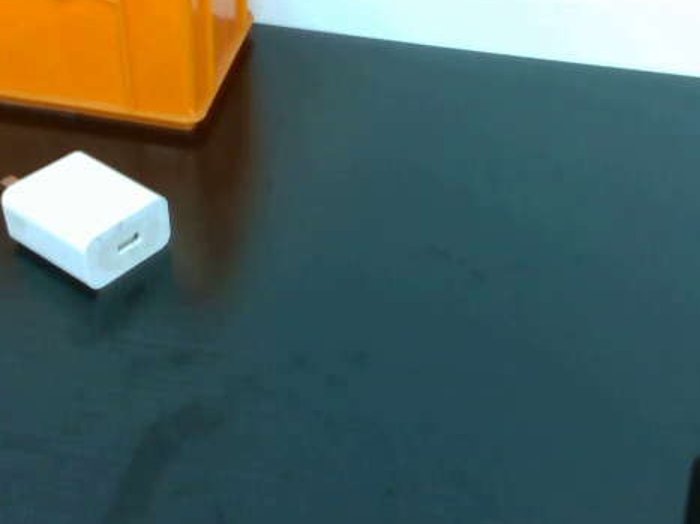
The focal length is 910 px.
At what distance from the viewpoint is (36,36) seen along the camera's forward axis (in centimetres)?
47.5

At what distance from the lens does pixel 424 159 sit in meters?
0.500

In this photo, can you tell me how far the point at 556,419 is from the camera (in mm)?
367

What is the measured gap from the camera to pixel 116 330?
1.271 feet

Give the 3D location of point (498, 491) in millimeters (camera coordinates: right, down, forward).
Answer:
(56, 87, 339)

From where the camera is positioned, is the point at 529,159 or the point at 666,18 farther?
the point at 666,18

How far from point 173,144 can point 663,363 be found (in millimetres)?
273

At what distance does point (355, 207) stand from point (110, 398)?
0.536 feet

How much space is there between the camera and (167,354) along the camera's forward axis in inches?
14.94

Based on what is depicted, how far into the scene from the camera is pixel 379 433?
35.6 cm

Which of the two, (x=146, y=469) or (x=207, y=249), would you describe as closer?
(x=146, y=469)

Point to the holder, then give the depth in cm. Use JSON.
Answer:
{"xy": [68, 17], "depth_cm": 46.5}

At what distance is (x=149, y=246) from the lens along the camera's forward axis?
420mm

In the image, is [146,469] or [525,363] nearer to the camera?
[146,469]

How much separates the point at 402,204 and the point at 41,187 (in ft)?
0.567

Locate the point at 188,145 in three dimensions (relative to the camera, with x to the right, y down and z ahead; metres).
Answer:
(-0.086, -0.062, 0.492)

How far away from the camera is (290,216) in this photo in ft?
1.489

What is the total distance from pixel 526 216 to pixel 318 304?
0.130 m
